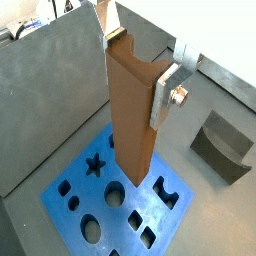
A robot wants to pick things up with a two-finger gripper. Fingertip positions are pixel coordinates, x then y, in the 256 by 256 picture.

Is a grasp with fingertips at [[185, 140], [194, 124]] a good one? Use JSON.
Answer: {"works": false, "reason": "slips"}

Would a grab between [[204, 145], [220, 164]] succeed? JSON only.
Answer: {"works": false, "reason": "too_narrow"}

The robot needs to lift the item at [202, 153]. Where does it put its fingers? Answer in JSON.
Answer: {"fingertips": [[224, 149], [236, 186]]}

